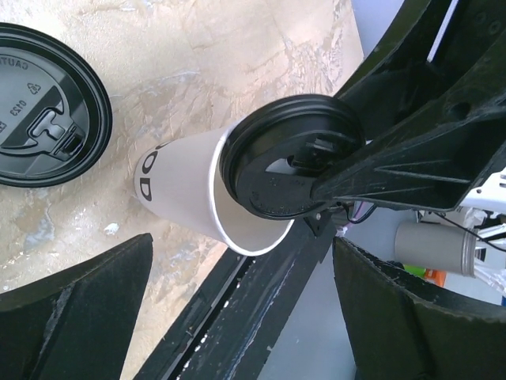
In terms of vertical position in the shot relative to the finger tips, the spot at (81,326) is further down.
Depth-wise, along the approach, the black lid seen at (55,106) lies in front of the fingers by 9.3 centimetres.
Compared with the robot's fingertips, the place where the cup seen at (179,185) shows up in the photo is higher.
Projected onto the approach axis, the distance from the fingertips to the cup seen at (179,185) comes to 4.9 centimetres.
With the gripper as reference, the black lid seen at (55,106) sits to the left.
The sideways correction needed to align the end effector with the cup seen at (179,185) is 3.9 centimetres left.
